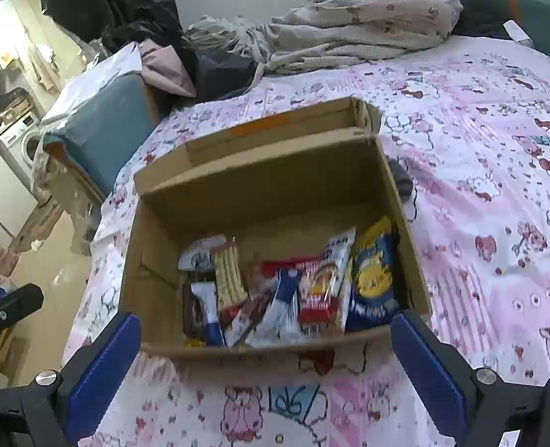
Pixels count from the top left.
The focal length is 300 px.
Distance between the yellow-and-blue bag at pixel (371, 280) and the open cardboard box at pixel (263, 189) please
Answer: 15.8 cm.
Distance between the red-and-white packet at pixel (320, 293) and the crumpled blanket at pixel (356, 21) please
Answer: 92.1 cm.
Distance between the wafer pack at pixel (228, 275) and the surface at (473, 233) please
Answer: 29.6 cm.
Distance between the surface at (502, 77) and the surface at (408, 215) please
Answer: 57.3 cm.
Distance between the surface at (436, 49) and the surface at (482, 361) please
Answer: 100.4 cm.
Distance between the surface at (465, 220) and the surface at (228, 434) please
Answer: 35.9 cm.
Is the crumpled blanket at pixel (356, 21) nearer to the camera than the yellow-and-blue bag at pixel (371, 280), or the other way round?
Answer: The yellow-and-blue bag.
